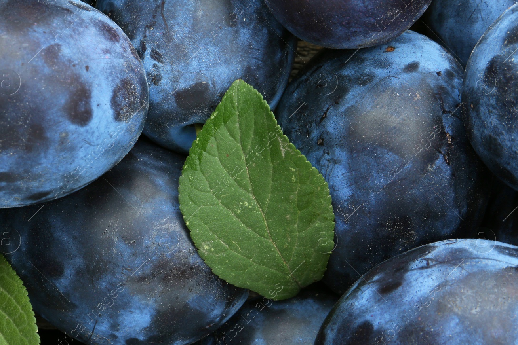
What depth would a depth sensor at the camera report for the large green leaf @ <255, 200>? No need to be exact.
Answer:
5 inches
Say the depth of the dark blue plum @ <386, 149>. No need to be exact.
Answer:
5 inches
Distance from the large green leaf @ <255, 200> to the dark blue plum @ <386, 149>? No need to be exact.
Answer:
1 inch
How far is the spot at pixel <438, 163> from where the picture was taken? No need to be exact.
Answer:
5 inches
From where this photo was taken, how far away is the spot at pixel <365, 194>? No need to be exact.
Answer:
5 inches
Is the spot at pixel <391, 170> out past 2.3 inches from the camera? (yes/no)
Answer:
Yes
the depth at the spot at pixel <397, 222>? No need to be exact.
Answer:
5 inches
